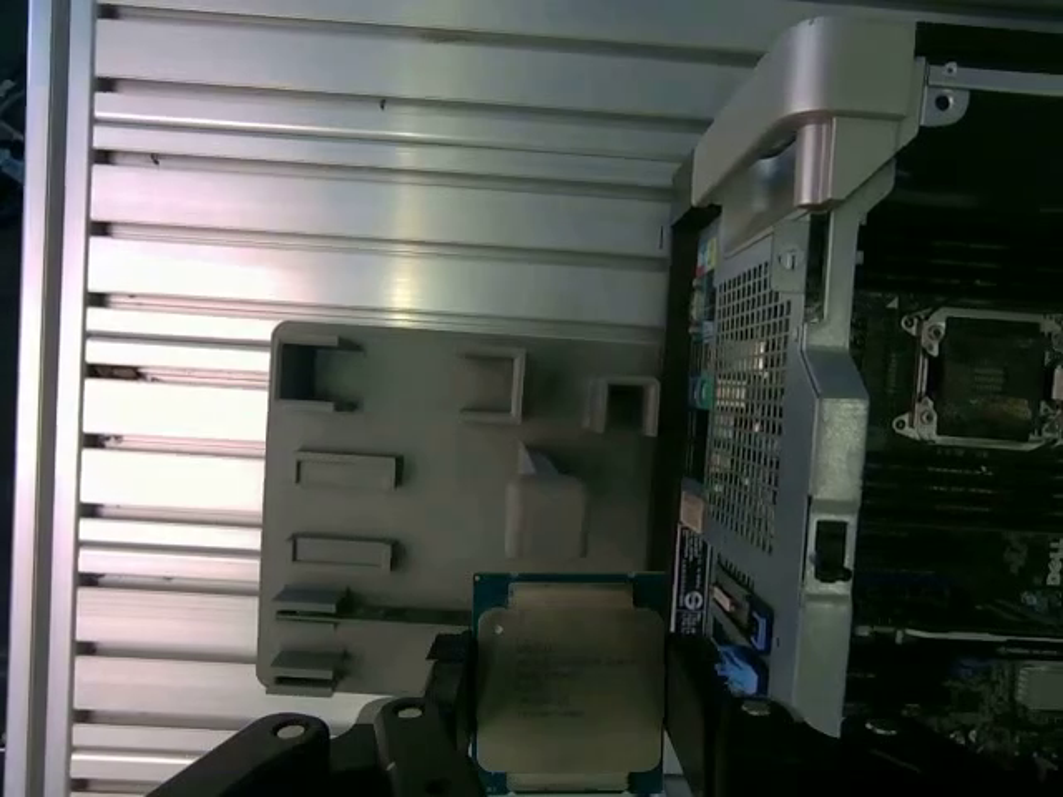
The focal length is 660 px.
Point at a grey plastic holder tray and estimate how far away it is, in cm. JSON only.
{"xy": [437, 457], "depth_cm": 36.6}
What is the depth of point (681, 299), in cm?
35.2
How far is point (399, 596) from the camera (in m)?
0.368
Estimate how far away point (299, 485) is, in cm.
35.8
